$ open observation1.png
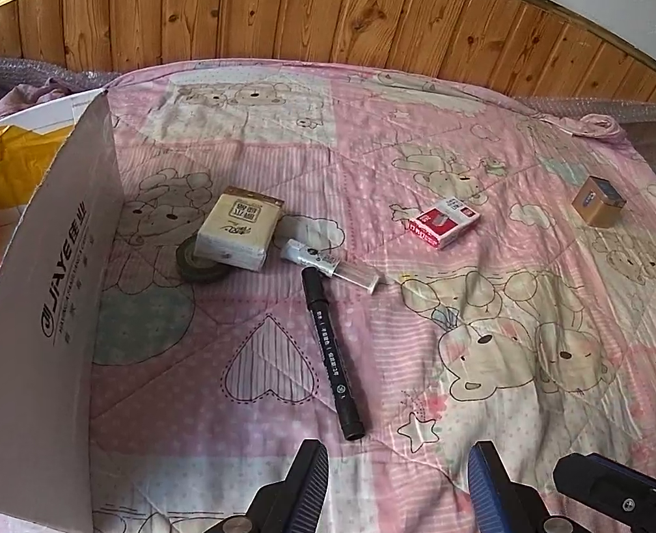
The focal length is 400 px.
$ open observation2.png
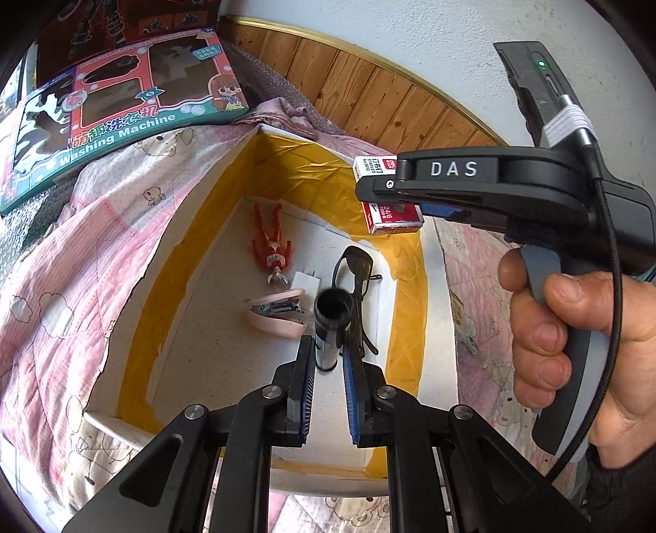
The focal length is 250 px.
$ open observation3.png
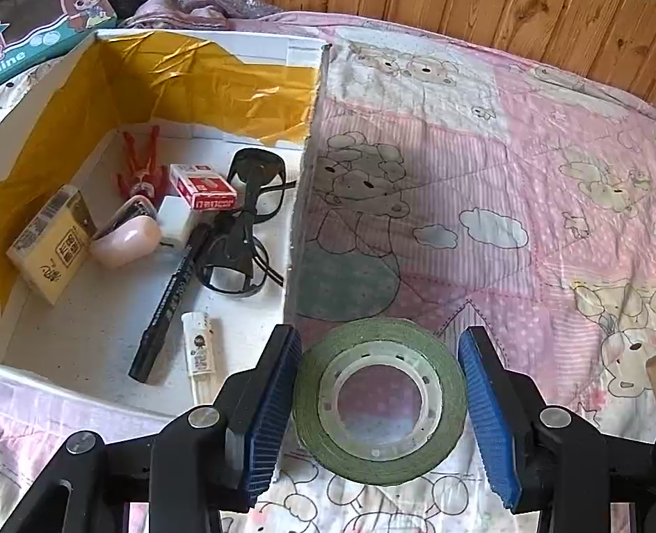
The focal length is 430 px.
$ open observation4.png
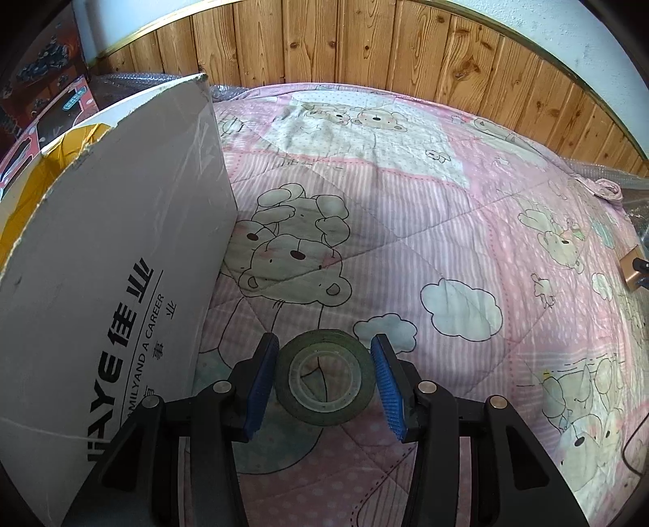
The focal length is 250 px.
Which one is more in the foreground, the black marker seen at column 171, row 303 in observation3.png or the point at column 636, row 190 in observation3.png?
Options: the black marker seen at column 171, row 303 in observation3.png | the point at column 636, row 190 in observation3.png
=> the black marker seen at column 171, row 303 in observation3.png
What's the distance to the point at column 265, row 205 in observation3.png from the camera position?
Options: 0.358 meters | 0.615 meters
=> 0.358 meters
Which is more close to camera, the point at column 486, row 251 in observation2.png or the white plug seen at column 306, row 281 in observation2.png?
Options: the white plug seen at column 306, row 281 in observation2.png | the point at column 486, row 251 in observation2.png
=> the white plug seen at column 306, row 281 in observation2.png
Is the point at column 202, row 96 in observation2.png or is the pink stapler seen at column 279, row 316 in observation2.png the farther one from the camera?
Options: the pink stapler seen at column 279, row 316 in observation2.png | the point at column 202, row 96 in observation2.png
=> the point at column 202, row 96 in observation2.png
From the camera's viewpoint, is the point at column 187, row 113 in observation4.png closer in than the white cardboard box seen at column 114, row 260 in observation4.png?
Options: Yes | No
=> No
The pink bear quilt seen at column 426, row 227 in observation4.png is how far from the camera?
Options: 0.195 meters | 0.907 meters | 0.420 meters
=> 0.195 meters
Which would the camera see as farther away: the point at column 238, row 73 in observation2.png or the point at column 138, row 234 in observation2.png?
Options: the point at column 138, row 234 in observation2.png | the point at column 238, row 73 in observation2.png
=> the point at column 238, row 73 in observation2.png
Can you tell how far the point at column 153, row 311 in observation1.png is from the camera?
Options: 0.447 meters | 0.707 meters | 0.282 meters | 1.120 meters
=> 0.282 meters
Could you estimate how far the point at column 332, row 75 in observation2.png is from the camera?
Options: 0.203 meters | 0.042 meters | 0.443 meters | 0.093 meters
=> 0.443 meters
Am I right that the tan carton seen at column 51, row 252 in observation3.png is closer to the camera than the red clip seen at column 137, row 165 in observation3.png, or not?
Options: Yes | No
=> Yes
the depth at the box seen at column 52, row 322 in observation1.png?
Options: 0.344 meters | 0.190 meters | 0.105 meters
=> 0.190 meters
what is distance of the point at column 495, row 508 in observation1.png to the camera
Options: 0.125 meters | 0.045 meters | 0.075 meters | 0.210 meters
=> 0.075 meters
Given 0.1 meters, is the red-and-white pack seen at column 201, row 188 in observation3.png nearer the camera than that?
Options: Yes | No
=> No
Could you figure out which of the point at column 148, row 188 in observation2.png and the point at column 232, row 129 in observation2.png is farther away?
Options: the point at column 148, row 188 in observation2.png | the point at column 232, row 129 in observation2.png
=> the point at column 232, row 129 in observation2.png
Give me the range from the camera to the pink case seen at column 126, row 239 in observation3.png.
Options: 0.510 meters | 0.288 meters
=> 0.288 meters
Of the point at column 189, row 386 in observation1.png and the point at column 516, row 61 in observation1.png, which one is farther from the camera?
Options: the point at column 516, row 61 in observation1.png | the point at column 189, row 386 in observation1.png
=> the point at column 516, row 61 in observation1.png
